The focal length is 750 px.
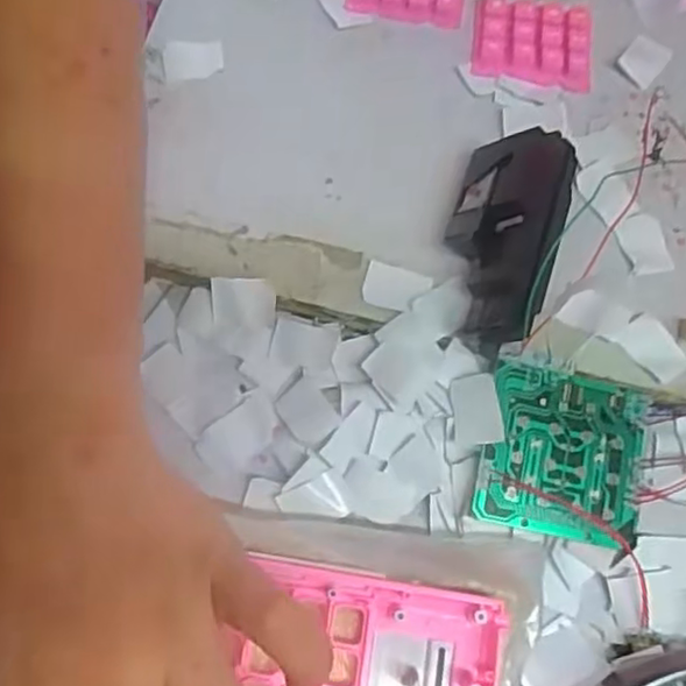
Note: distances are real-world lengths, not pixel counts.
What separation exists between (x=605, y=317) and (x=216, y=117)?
20.6cm

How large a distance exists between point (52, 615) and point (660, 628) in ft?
0.77

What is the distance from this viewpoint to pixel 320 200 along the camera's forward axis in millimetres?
349

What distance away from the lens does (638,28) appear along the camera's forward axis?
15.26 inches

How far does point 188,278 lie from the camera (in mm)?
336

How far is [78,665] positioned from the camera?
8.03 inches

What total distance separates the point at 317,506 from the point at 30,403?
134 millimetres

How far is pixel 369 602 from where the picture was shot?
0.896 ft

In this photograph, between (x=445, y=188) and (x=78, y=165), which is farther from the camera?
(x=445, y=188)

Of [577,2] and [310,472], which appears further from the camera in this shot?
[577,2]

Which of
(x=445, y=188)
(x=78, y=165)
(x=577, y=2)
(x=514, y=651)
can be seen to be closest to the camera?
(x=78, y=165)

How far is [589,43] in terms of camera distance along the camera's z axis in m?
0.38

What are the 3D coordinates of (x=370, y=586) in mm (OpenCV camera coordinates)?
(10, 90, 273)

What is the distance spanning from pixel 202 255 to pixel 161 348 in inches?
1.81

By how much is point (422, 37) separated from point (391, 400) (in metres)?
0.19

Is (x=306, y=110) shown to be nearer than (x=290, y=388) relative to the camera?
No

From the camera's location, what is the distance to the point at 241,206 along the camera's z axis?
34.4cm

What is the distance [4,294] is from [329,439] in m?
0.15

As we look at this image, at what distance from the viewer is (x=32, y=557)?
212mm

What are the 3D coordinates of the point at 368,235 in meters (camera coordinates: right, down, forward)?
(0.012, -0.049, 0.343)

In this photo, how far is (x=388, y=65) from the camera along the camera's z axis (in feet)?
1.24

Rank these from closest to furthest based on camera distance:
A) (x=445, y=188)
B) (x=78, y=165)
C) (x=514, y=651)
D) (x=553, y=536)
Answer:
(x=78, y=165), (x=514, y=651), (x=553, y=536), (x=445, y=188)

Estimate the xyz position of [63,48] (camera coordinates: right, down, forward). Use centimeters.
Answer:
(-9.1, -9.5, 24.1)
